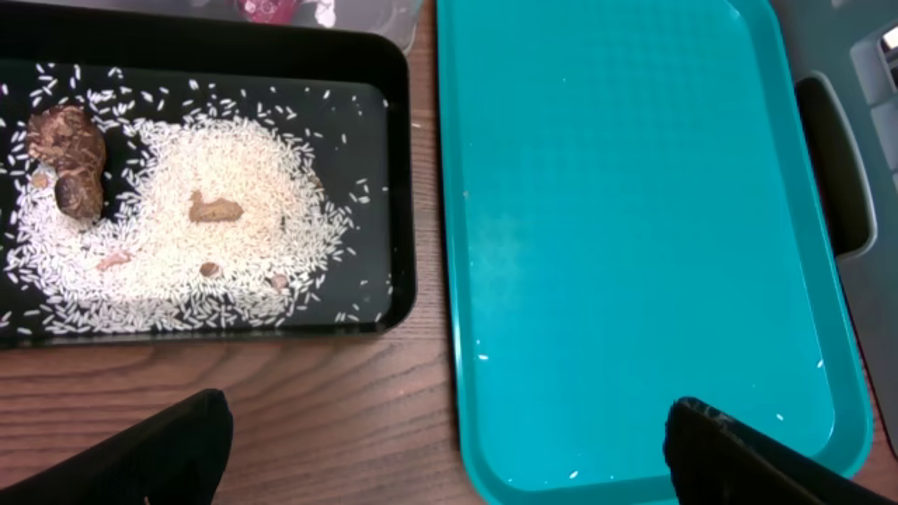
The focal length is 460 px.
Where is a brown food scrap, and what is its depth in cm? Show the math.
Pixel: (69, 156)
Endpoints: (47, 110), (102, 213)
Size in the image = √((102 − 47)² + (213 − 110)²) = 117 px
Actual size ≈ 6.5 cm
Distance = focal length × actual size ÷ size in the image = 460 × 6.5 ÷ 117 = 25.6 cm
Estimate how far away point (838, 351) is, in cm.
33.4
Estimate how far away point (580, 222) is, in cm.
32.4
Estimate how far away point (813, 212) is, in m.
0.355
